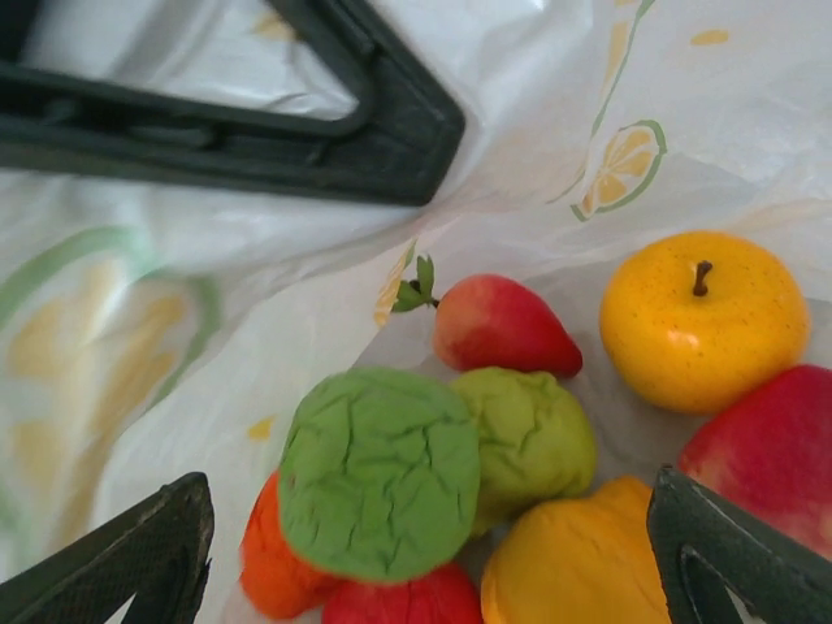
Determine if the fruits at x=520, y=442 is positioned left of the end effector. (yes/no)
no
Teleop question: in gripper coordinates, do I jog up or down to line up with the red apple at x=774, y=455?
down
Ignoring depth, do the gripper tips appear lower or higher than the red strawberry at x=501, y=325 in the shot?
lower
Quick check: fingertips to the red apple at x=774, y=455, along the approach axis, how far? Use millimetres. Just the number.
63
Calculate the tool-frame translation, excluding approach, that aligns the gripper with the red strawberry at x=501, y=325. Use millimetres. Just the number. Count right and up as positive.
(33, -36)
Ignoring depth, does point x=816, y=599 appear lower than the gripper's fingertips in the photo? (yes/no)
yes
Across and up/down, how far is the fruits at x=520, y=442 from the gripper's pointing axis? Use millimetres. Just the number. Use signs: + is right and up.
(35, -56)
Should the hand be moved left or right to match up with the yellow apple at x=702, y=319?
right
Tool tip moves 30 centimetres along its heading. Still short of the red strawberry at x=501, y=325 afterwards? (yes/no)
no
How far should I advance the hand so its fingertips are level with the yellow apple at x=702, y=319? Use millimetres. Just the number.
103
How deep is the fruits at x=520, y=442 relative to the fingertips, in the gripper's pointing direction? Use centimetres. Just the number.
8.2
